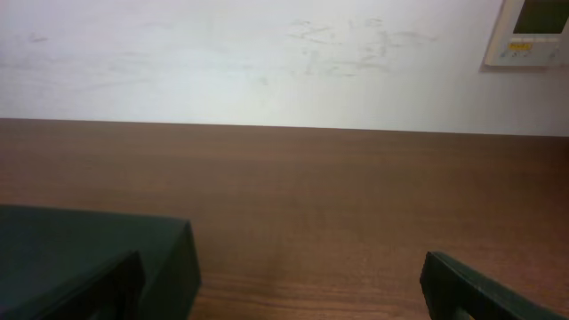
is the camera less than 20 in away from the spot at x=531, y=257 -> Yes.
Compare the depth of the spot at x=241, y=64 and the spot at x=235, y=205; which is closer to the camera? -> spot at x=235, y=205
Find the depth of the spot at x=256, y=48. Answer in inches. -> 21.7
